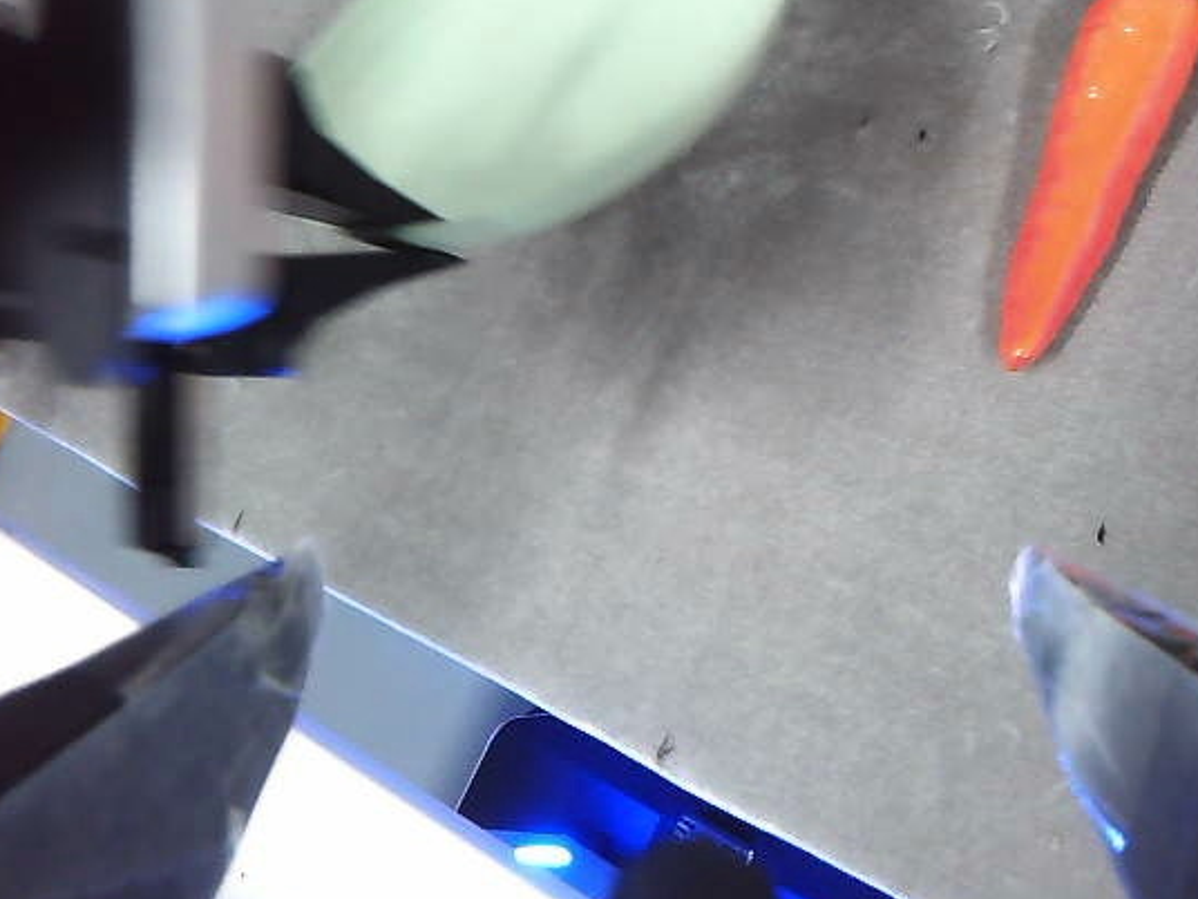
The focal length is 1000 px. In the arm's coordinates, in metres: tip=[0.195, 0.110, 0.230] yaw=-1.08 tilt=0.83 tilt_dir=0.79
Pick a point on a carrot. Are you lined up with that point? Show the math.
Carrot: pixel (1096, 162)
Spot straight below the gripper: (875, 723)
Error right in the image ≈ 0.089 m
Error up in the image ≈ 0.173 m
Image right, in the arm's axes = (cos(yaw), sin(yaw)) = (cos(-1.08), sin(-1.08)) = (0.471, -0.882)
Image up, in the arm's axes = (-sin(yaw), cos(yaw)) = (0.882, 0.471)
Move = error right × image right + error up × image up = 0.089 × (0.471, -0.882) + 0.173 × (0.882, 0.471) = (0.195, 0.003) m
New position = tip + move = (0.195, 0.110) + (0.195, 0.003) = (0.390, 0.113) m
Distance to move = √(0.195² + 0.003²) = 0.195 m
Lined up (within 0.02 m)? 0.195 ≥ 0.02, so no
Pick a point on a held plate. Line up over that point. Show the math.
Held plate: pixel (559, 30)
Spot straight below the gripper: (875, 723)
Error right in the image ≈ -0.088 m
Error up in the image ≈ 0.235 m
Image right, in the arm's axes = (cos(yaw), sin(yaw)) = (cos(-1.08), sin(-1.08)) = (0.471, -0.882)
Image up, in the arm's axes = (-sin(yaw), cos(yaw)) = (0.882, 0.471)
Move = error right × image right + error up × image up = -0.088 × (0.471, -0.882) + 0.235 × (0.882, 0.471) = (0.166, 0.188) m
New position = tip + move = (0.195, 0.110) + (0.166, 0.188) = (0.361, 0.298) m
Distance to move = √(0.166² + 0.188²) = 0.251 m
Already lined up (within 0.02 m)? 0.251 ≥ 0.02, so no
